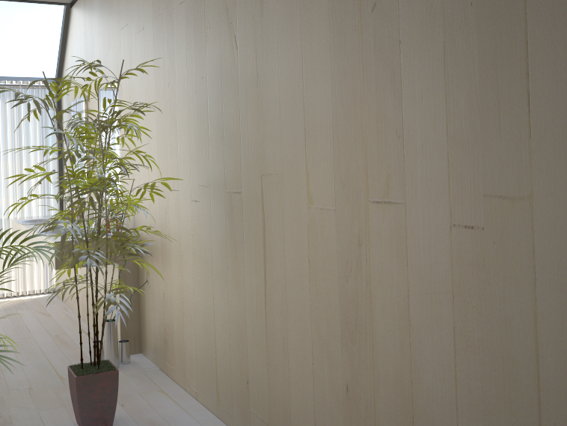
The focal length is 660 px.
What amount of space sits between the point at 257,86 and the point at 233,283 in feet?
2.98

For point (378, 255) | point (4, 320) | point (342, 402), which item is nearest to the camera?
point (378, 255)

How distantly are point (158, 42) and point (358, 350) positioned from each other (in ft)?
7.68

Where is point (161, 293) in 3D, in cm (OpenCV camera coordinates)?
(-73, 47, 396)

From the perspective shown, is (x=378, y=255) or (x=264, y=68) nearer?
(x=378, y=255)

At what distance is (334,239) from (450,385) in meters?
0.64

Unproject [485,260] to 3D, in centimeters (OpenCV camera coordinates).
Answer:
(49, 11, 167)

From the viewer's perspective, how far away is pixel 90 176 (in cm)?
309

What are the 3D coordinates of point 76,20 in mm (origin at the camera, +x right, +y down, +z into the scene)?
(-1848, -1714, 5732)

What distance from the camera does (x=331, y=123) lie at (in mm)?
2224

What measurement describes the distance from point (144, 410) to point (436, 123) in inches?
90.3

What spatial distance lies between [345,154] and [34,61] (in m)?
15.2

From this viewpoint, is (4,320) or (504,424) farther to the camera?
(4,320)

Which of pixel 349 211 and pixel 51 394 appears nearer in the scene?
pixel 349 211

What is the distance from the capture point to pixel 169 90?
3646 mm

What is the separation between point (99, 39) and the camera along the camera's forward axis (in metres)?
5.03

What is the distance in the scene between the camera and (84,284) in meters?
5.24

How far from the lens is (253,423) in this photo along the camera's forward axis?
2.92m

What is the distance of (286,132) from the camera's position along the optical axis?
250cm

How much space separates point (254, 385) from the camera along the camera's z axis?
9.46 feet

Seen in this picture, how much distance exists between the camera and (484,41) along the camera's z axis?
5.28 ft

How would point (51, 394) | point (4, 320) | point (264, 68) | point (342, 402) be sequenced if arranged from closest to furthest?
point (342, 402) < point (264, 68) < point (51, 394) < point (4, 320)

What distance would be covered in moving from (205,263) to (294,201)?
38.4 inches
